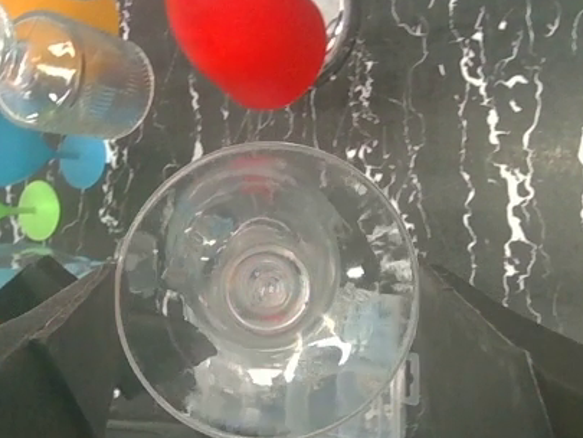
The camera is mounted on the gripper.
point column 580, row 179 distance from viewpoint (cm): 48
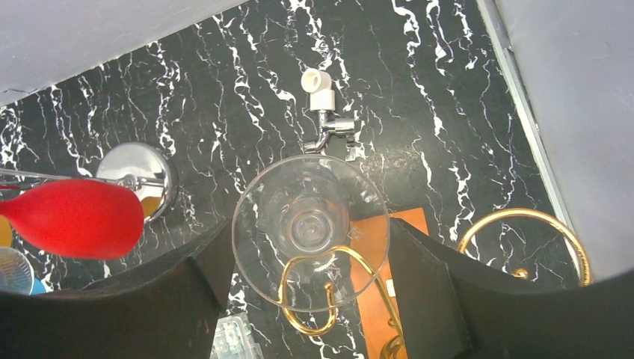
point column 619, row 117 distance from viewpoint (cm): 32
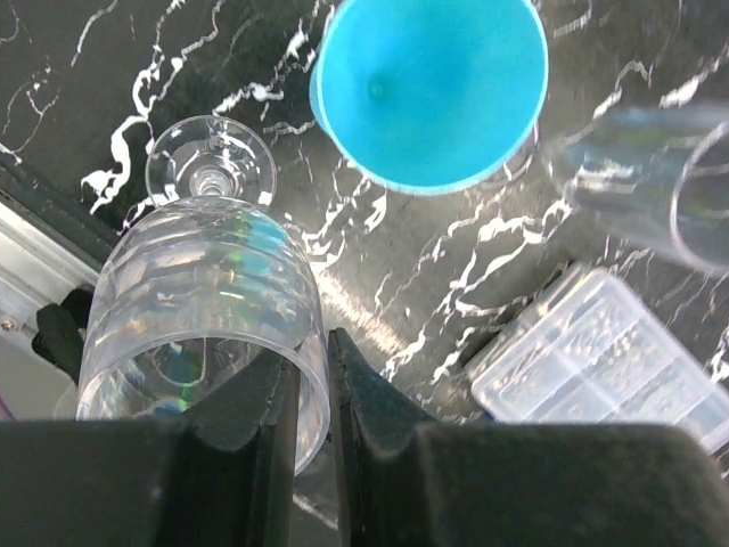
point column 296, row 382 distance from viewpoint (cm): 12
